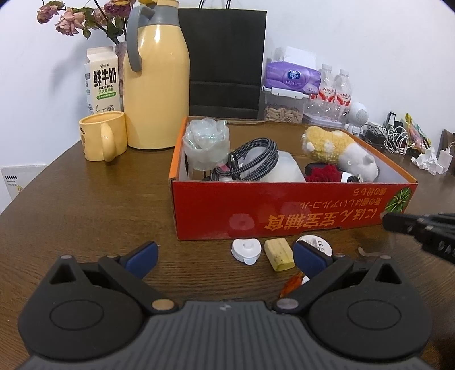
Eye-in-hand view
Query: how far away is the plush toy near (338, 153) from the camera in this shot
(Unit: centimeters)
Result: approx. 30 cm
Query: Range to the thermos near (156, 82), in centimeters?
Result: approx. 33 cm
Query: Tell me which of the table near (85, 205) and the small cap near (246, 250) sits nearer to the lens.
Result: the small cap
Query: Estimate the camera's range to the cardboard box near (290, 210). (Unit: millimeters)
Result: approx. 196 mm
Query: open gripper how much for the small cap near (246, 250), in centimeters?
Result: approx. 3 cm
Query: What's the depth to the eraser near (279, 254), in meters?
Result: approx. 0.18 m
